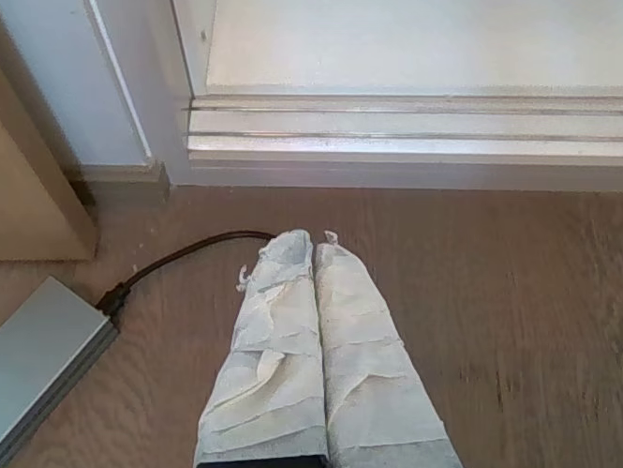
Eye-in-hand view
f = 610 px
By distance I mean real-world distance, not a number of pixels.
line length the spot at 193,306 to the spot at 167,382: 4.1 in
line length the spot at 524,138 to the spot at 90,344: 23.6 in
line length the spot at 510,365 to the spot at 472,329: 2.3 in
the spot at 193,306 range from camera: 30.3 in
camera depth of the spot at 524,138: 32.4 in
